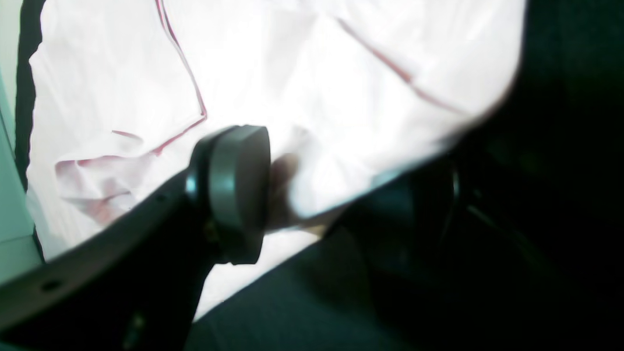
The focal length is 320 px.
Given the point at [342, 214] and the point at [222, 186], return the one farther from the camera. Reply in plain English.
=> Comparing the point at [342, 214] with the point at [222, 186], the object at greater depth is the point at [342, 214].
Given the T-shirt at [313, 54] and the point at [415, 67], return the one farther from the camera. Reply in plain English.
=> Comparing the T-shirt at [313, 54] with the point at [415, 67], the object at greater depth is the T-shirt at [313, 54].
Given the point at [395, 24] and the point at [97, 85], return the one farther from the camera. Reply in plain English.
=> Comparing the point at [395, 24] with the point at [97, 85], the object at greater depth is the point at [97, 85].
